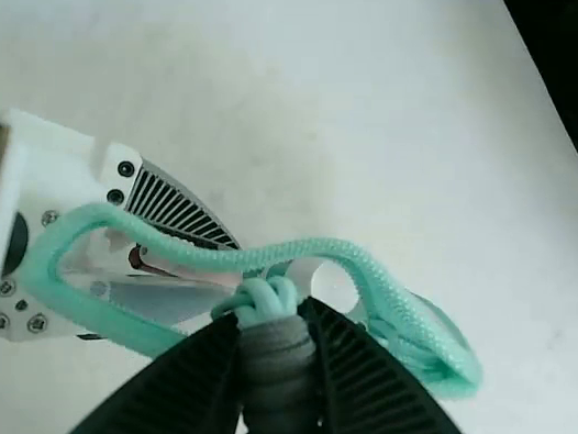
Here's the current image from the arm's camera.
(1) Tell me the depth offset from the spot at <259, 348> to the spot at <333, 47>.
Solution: 24.1 centimetres
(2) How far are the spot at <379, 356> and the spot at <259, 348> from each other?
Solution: 2.6 centimetres
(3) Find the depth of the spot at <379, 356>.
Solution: 10.6 centimetres
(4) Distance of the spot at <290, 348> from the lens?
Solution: 10.9 centimetres
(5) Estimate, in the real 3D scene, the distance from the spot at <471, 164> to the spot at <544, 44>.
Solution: 12.1 centimetres
